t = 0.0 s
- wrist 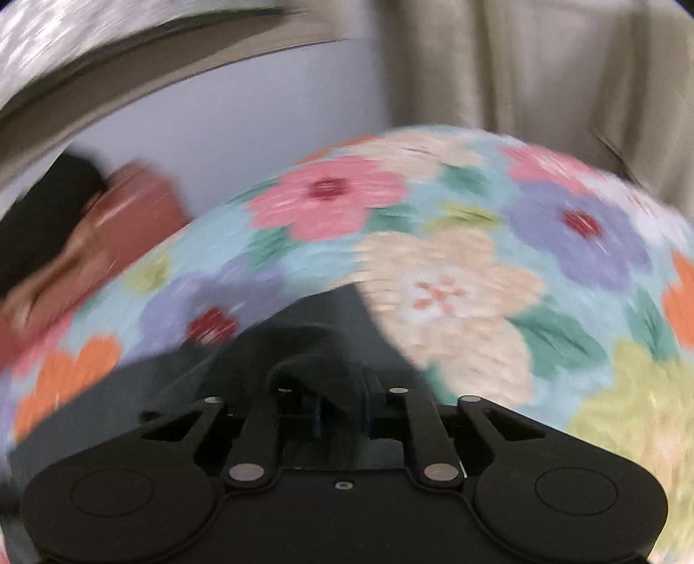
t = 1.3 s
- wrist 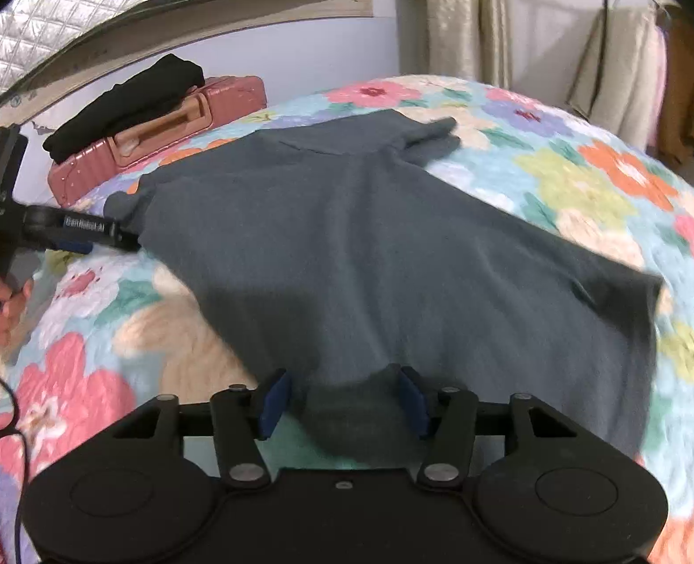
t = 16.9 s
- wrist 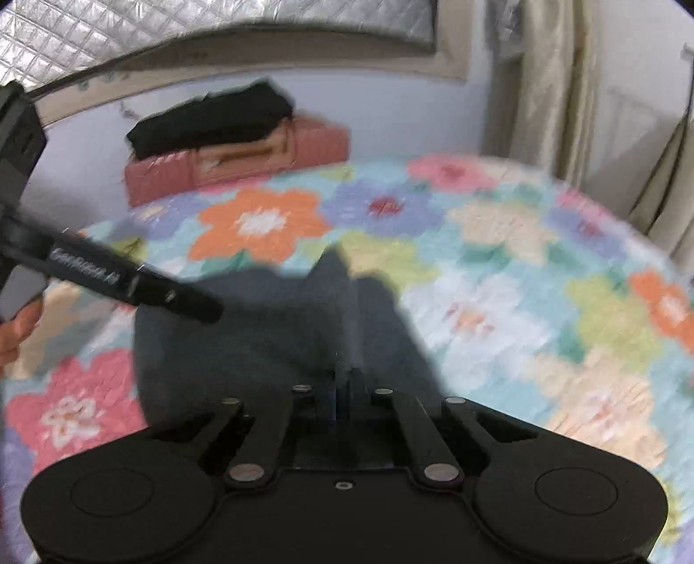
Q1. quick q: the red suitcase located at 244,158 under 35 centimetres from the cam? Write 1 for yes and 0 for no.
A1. 0

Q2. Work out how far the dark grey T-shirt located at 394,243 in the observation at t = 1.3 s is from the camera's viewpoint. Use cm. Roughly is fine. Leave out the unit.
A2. 21

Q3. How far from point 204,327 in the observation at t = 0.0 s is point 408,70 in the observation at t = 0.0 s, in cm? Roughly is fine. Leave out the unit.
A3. 106

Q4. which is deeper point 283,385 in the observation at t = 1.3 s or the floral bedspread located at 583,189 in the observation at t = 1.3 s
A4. floral bedspread located at 583,189 in the observation at t = 1.3 s

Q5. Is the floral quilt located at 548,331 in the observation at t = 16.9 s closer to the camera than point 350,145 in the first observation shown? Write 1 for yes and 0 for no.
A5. 1

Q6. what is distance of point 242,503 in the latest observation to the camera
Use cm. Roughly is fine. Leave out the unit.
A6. 5

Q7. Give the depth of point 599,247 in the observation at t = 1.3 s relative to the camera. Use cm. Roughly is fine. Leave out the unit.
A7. 23

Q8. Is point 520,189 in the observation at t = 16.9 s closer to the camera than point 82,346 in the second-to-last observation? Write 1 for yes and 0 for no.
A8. 0

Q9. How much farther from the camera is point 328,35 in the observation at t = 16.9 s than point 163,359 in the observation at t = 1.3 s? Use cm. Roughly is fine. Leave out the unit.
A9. 53

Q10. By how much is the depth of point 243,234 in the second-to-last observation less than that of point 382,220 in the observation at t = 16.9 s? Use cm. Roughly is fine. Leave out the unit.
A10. 19

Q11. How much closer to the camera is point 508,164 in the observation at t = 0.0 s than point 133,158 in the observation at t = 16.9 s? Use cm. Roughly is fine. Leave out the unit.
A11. 12

